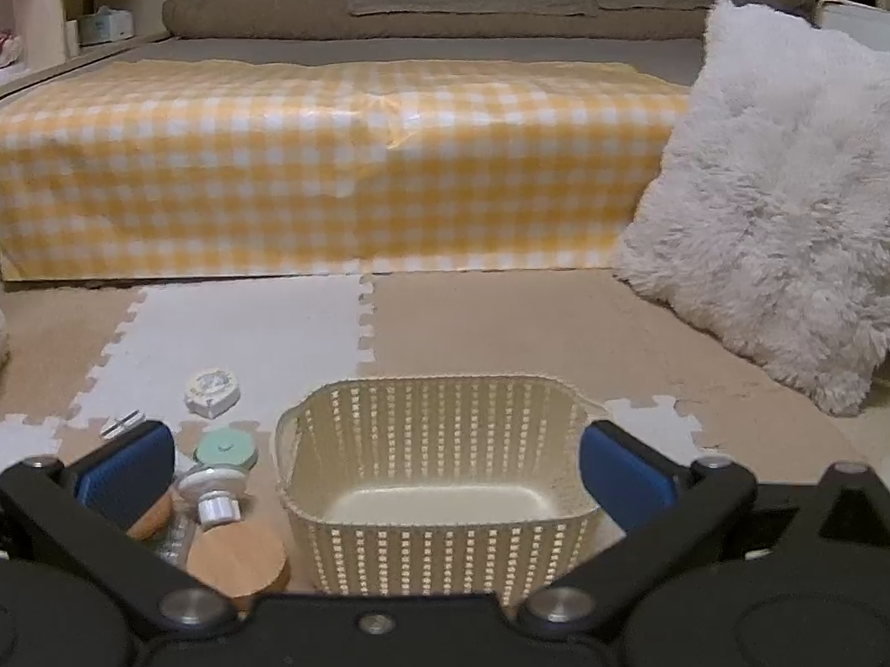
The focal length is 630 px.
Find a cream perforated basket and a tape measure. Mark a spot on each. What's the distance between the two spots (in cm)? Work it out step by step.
Cream perforated basket: pixel (437, 485), depth ≈ 44.8 cm
Tape measure: pixel (211, 389), depth ≈ 54.9 cm
Offset across the image ≈ 20.3 cm
Depth offset = 54.9 - 44.8 = 10.1 cm
Straight-line distance = sqrt(offset across the image^2 + depth offset^2) = sqrt(20.3^2 + 10.1^2) = 22.7 cm
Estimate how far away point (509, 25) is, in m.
1.647
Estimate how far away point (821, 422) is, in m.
0.470
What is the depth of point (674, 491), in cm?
9.1
